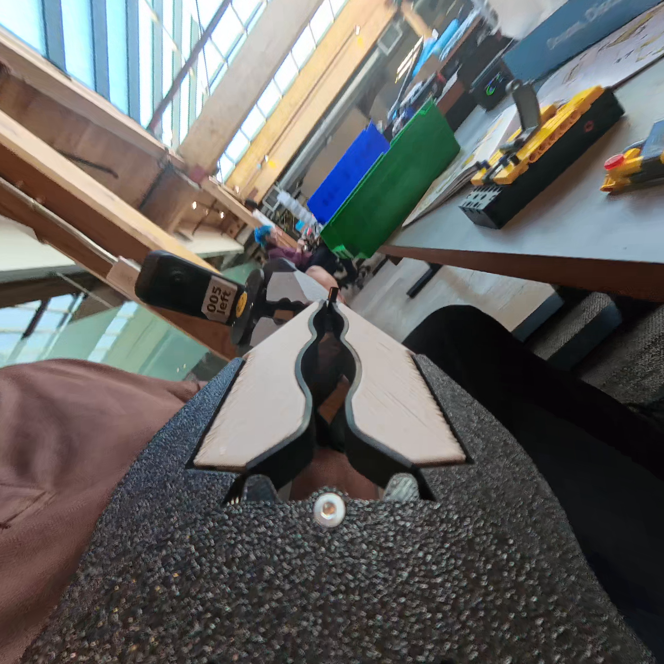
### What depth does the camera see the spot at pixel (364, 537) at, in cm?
4.8 centimetres

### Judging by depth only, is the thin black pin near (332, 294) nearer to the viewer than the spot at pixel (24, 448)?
yes

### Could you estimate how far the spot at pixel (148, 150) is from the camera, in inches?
150.9 inches

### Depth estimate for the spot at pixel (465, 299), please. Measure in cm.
142.0 centimetres

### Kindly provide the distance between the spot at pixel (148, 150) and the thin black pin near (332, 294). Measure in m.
5.111 metres

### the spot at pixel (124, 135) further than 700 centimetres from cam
no

